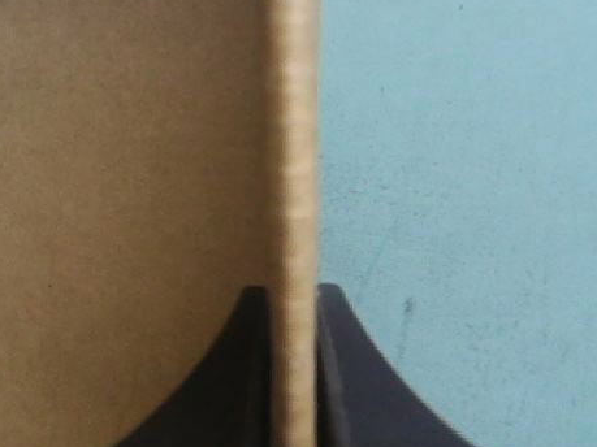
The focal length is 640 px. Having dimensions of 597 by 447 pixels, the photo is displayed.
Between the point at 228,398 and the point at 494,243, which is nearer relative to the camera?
the point at 228,398

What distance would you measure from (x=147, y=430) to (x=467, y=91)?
39.8 cm

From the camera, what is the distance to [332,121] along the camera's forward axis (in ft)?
1.38

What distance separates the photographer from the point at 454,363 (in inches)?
15.76

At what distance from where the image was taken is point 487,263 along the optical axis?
413 mm

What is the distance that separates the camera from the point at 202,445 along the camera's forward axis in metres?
0.07

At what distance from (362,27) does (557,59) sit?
137mm

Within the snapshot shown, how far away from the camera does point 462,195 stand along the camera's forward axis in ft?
1.38

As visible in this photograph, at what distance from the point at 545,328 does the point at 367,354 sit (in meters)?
0.34

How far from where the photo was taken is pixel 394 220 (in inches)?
16.26

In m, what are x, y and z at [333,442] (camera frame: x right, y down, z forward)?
(0.004, 0.025, 0.078)

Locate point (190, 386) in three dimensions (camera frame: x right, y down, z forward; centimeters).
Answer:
(-1.4, 2.1, 8.6)

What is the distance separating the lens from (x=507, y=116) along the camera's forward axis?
43.3cm

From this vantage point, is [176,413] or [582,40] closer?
[176,413]

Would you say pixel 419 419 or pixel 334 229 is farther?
pixel 334 229

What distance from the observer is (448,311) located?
40.5cm

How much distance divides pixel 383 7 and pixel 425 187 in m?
0.13

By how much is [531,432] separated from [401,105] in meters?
0.21

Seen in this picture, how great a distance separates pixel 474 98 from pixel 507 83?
0.03 meters

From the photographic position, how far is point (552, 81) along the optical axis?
44.0 centimetres

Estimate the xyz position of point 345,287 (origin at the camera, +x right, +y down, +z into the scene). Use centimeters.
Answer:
(2.9, 3.9, 40.3)
